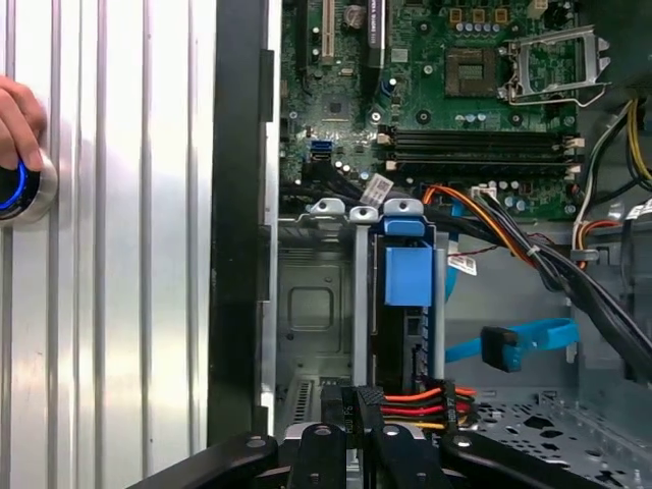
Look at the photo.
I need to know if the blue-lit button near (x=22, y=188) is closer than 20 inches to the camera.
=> Yes
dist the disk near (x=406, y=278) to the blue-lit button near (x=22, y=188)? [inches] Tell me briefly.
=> Best guess: 12.4 inches.
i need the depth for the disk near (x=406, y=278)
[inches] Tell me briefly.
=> Roughly 7.1 inches.
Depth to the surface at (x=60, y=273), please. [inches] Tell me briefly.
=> Looks like 13.4 inches.
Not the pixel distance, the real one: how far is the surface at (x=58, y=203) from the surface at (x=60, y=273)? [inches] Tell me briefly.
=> It comes to 2.4 inches.
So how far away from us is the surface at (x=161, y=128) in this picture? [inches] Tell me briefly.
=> The surface at (x=161, y=128) sits about 13.6 inches away.
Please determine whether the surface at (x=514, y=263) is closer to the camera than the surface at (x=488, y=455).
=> No
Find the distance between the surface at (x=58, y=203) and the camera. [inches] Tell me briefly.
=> 13.5 inches, roughly.
